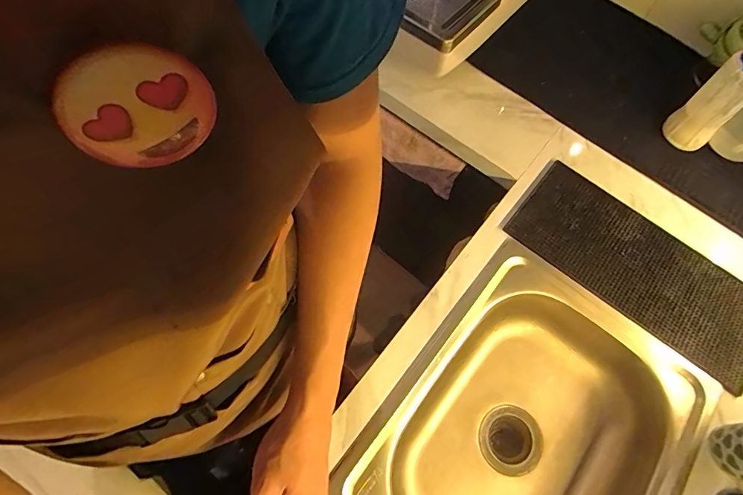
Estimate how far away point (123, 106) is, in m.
0.166
